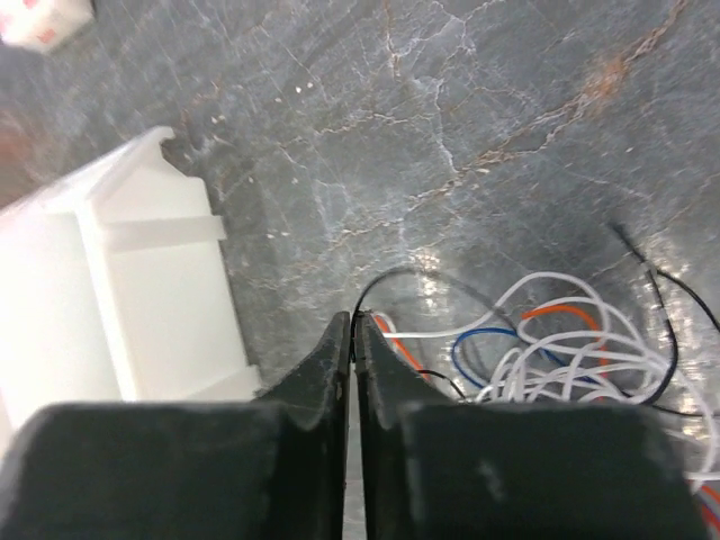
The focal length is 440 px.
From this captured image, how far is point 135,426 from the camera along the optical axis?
33mm

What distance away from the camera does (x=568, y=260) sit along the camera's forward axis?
6.69 inches

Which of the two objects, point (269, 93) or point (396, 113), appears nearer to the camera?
point (396, 113)

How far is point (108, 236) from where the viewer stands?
19.3 centimetres

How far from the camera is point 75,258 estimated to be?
10.97 inches

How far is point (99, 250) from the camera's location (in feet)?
0.625

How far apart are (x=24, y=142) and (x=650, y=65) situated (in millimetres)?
426

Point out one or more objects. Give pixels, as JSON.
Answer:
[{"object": "black strand", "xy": [388, 273]}]

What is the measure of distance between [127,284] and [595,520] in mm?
210

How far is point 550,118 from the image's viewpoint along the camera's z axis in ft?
0.542

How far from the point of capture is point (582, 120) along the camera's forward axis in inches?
6.31

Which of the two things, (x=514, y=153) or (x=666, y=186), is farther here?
(x=514, y=153)

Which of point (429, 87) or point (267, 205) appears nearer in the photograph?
point (429, 87)

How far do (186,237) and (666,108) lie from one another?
0.707 ft

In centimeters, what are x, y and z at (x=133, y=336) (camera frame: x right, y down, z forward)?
(-10.2, 3.0, 19.7)

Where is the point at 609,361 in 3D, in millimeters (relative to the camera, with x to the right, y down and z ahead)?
(97, 35, 168)

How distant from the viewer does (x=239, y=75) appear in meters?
0.235

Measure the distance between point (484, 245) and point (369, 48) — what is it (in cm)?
10.2
